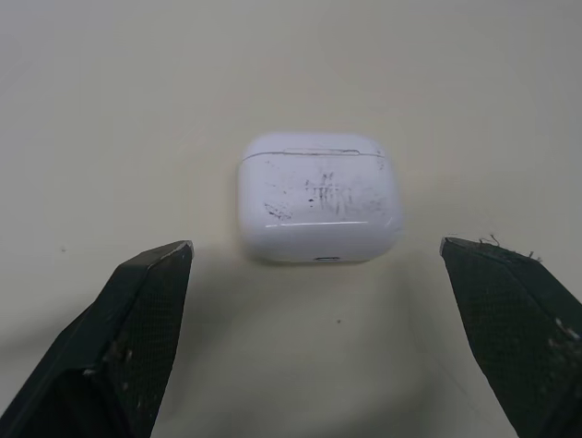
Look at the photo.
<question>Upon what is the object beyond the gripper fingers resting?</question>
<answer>The white case is resting on a pale, plain surface.</answer>
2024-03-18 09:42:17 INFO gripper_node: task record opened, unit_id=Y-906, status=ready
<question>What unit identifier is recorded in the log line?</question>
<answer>Y-906</answer>
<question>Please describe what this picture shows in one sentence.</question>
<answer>The picture shows a small white rounded case with dark scuff marks resting on a pale, plain surface, with two dark gripper fingers visible at the lower left and lower right.</answer>
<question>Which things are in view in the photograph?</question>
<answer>A scuffed white case, two dark gripper fingers and a pale surface are in view.</answer>
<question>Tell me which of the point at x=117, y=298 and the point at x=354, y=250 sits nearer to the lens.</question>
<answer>The point at x=117, y=298, by the look of it.</answer>
